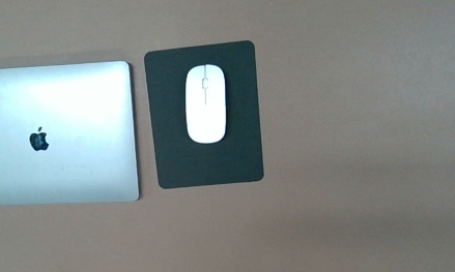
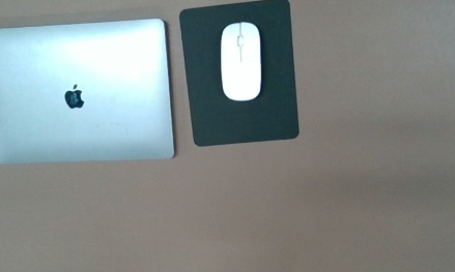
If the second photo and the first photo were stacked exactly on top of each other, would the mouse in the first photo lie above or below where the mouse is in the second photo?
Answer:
below
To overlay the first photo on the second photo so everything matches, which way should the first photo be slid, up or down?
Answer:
up
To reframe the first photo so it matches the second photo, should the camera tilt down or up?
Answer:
down
